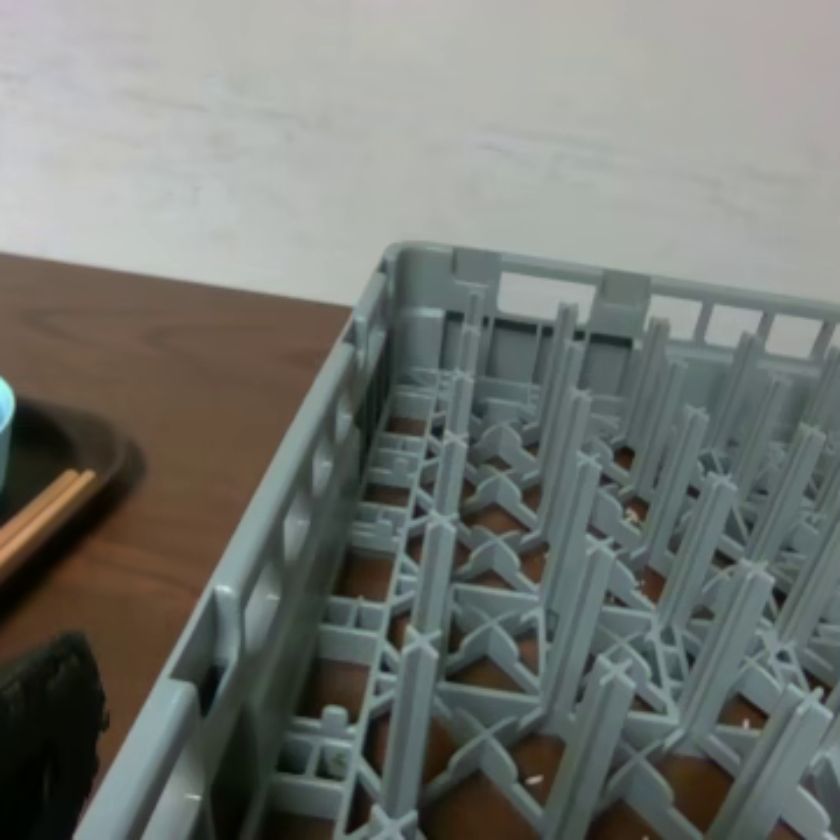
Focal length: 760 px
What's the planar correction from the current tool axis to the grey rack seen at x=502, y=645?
Move the gripper 0.017 m right and 0.136 m down.
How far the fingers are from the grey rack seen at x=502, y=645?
Around 0.214 m, I'd say.
